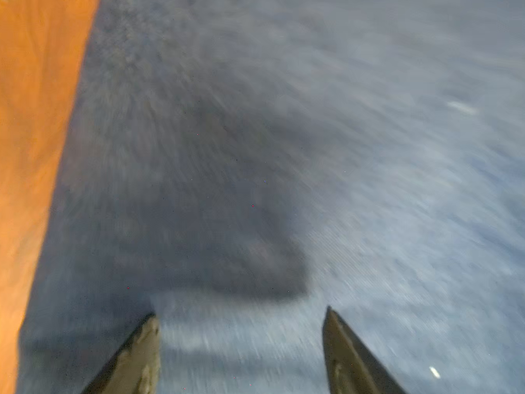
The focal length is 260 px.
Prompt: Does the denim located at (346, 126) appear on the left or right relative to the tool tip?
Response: right

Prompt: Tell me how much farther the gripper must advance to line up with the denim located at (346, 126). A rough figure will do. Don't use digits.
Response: three centimetres

